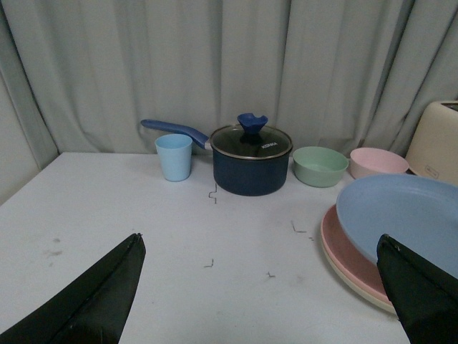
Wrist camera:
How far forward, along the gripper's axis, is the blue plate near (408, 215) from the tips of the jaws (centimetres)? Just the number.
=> 27.0
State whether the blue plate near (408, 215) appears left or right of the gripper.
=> right
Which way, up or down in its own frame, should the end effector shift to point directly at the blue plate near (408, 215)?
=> down
